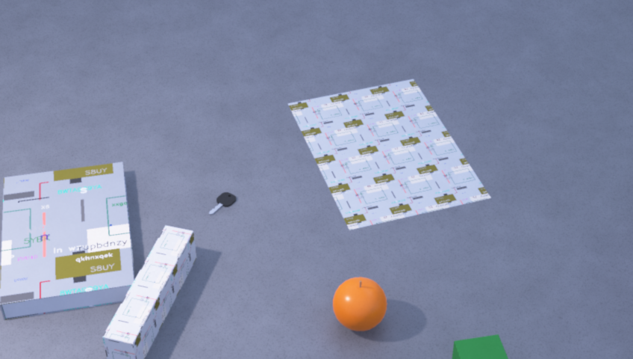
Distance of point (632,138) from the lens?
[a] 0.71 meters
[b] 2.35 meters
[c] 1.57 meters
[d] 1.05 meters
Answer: [c]
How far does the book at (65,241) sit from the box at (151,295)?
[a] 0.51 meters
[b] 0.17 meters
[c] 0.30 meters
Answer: [b]
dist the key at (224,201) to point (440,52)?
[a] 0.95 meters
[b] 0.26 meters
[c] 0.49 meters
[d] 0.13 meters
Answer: [c]
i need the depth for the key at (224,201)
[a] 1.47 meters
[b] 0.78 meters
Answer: [a]
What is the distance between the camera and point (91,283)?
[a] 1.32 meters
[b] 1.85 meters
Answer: [a]
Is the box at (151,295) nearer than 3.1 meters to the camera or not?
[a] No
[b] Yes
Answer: [b]
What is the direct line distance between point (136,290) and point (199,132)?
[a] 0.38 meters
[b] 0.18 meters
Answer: [a]
